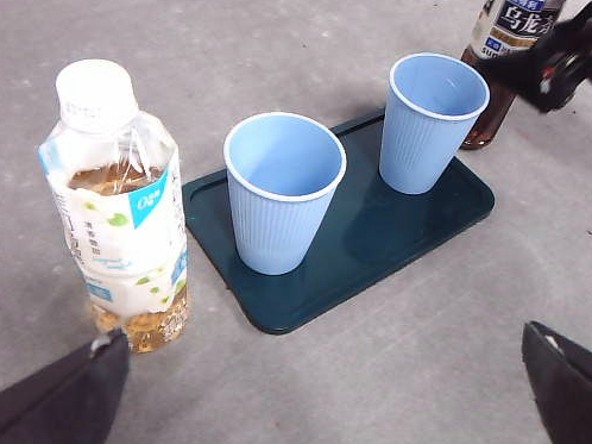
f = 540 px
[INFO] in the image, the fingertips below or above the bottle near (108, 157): Below.
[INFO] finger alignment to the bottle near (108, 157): Left by 103 mm; up by 6 mm.
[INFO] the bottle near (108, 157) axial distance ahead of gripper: 140 mm.
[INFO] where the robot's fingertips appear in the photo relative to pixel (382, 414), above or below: Above.
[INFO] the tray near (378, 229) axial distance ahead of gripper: 336 mm.
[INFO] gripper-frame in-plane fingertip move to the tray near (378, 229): Right by 44 mm; down by 111 mm.
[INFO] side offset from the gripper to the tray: Right by 44 mm.
